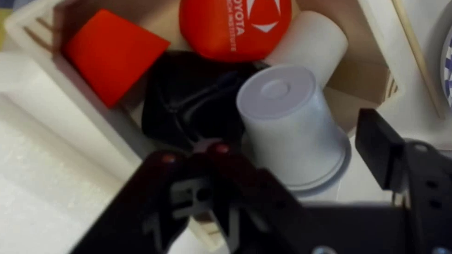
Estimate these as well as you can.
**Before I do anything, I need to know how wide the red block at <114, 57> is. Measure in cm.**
3.2 centimetres

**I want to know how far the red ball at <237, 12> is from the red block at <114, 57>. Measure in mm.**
60 millimetres

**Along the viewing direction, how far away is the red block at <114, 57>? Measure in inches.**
5.8 inches

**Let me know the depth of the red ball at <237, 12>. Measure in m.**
0.162 metres

